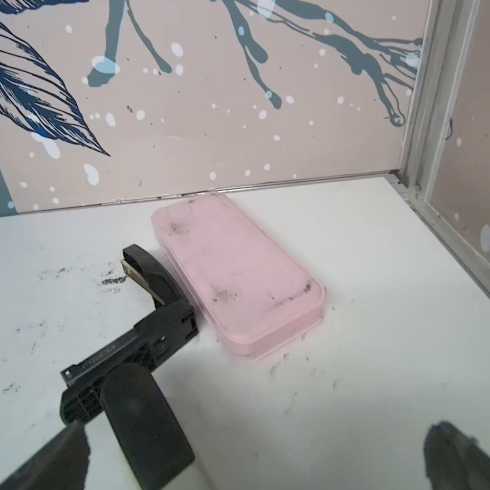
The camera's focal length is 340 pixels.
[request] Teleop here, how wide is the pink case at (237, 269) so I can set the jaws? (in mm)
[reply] Approx. 89mm
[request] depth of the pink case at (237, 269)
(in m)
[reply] Approx. 0.293m
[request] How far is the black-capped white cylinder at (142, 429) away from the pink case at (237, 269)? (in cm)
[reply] Approx. 14.6cm
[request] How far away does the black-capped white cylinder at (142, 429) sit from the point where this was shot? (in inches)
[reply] Approx. 6.6in
